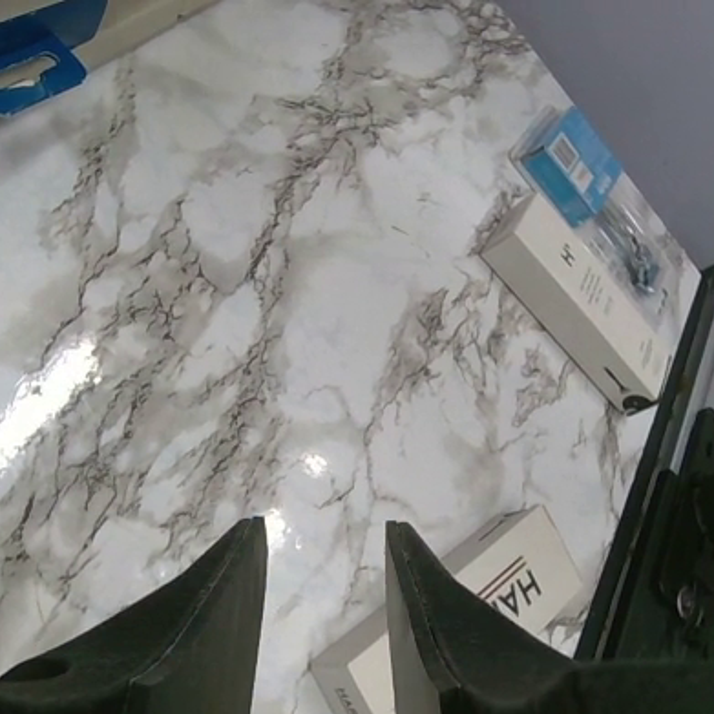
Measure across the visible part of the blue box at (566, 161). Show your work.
Real span: about 8.0 cm
Opposite edges: (540, 128), (602, 207)
Apparent span = sqrt((602 - 540)^2 + (207 - 128)^2) = 100 px
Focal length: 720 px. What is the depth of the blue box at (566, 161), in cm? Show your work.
Distance from the camera = focal length * real span / apparent span = 720 * 8.0 / 100 = 57.6 cm
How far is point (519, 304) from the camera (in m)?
0.512
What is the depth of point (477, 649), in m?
0.081
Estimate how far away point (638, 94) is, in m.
0.658
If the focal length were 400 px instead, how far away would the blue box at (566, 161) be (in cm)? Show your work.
Distance from the camera = focal length * real span / apparent span = 400 * 8.0 / 100 = 32.0 cm
